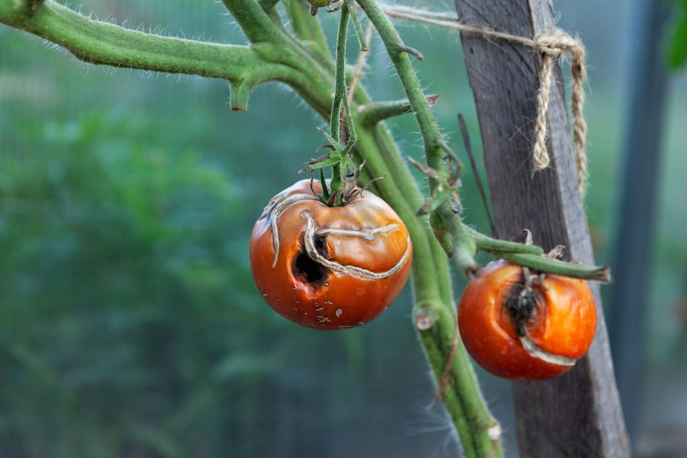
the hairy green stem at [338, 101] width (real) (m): 0.005
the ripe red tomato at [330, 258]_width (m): 0.063
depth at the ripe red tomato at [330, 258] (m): 0.368
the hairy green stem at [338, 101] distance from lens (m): 0.372
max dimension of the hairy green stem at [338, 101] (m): 0.078
